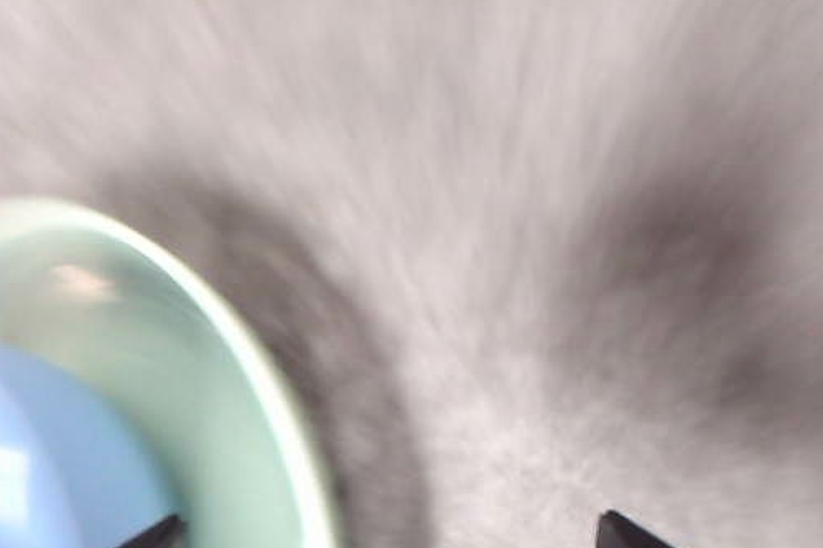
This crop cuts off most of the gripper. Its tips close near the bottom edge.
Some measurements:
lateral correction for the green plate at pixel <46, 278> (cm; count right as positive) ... -11
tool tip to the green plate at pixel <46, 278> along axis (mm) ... 125
